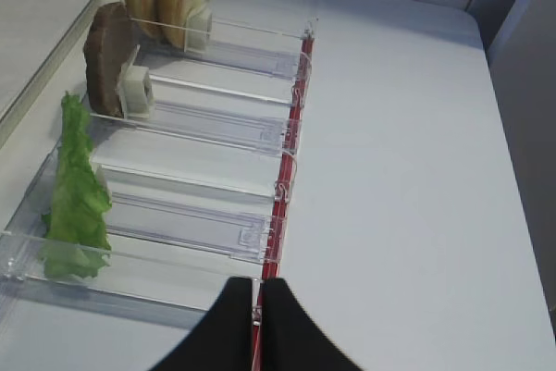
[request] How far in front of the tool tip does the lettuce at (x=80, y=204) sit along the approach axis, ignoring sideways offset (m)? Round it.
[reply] 0.14 m
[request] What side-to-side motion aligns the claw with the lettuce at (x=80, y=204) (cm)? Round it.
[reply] left by 10 cm
